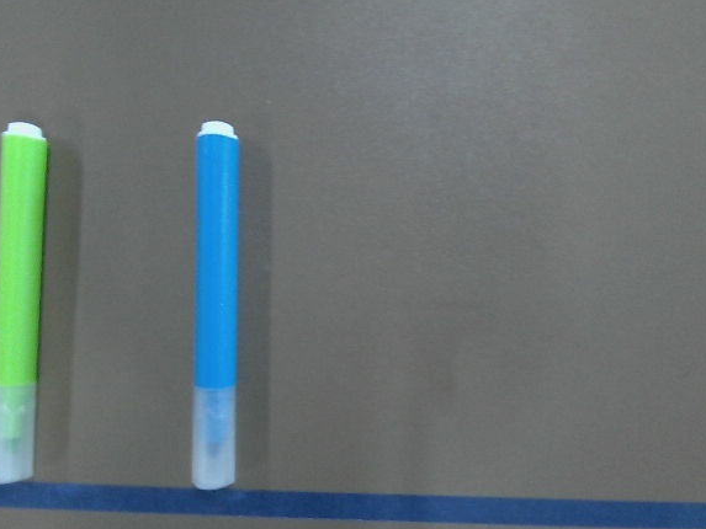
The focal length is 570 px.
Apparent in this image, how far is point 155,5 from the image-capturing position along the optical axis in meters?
0.224

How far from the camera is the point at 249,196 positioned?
0.220 m

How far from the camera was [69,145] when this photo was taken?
22.1 cm

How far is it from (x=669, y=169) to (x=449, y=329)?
0.105 metres

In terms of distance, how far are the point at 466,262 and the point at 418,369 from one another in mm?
45

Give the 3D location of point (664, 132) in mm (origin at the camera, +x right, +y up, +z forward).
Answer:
(120, 51, 221)

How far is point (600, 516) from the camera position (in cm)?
21.5

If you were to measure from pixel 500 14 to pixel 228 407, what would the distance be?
183 mm

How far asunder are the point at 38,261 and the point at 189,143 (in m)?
0.073

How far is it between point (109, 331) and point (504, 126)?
0.173m

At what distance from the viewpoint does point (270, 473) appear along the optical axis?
8.47 inches

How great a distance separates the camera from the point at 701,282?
8.61 inches

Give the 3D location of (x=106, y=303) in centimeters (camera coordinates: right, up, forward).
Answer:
(-9.6, -1.5, 21.8)

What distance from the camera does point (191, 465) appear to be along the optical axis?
21.5cm

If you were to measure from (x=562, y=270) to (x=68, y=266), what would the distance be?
191 millimetres

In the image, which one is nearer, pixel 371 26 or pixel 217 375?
pixel 217 375

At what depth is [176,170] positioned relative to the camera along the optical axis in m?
0.221

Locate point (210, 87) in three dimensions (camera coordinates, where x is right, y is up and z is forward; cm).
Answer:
(-5.6, 7.0, 22.2)

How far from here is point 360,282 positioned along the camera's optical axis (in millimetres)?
219
